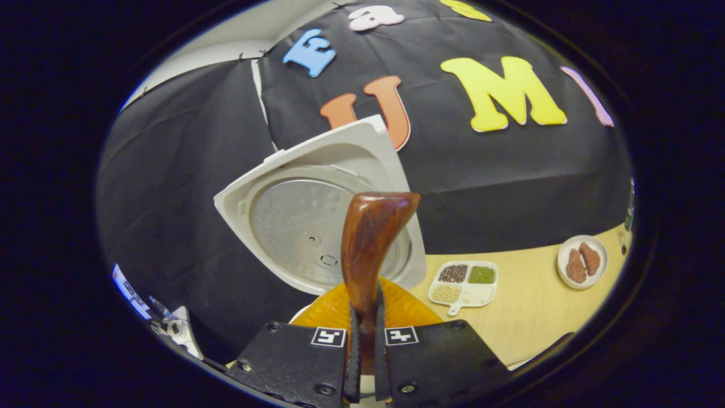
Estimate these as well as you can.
From this vantage point, how far off is the wooden spoon near x=371, y=238 in millimetres? 83 millimetres or so.
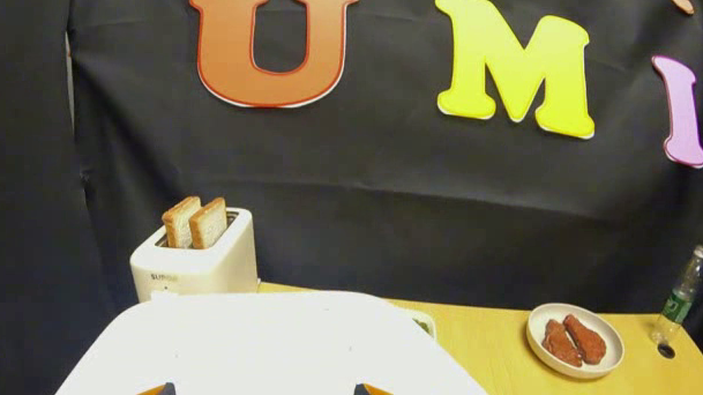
From this vantage point, how far off is the wooden table near x=502, y=365 in millimetres? 439 millimetres or so.
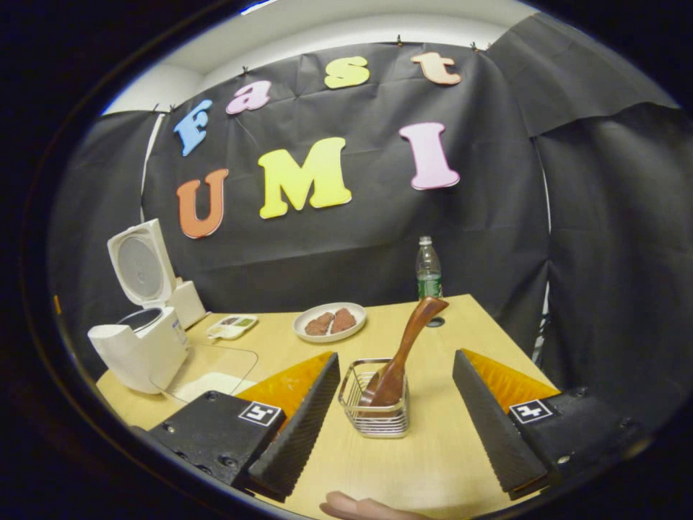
From this vantage point, how far off is pixel x=504, y=302 in millimetres? 724 millimetres or so.
